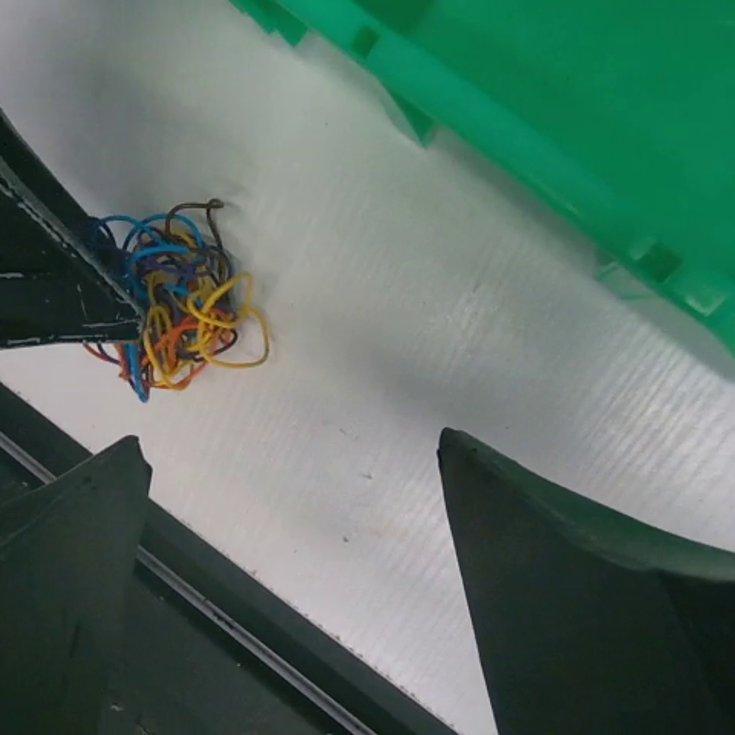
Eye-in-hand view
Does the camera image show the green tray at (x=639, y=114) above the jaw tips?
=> yes
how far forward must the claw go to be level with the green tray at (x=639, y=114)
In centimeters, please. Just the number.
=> 10.8
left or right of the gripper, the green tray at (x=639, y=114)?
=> right
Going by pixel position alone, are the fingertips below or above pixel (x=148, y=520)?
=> above
